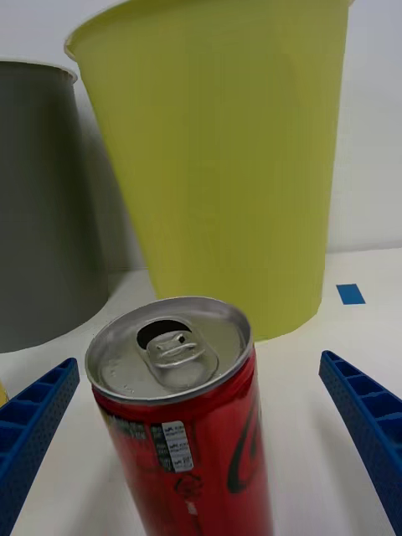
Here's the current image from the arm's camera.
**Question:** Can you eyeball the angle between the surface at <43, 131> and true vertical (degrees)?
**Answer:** 7°

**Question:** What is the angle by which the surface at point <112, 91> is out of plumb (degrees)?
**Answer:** 8°

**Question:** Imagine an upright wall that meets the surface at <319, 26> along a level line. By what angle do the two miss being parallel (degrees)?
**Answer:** 9°

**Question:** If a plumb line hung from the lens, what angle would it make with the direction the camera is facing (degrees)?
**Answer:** 67°

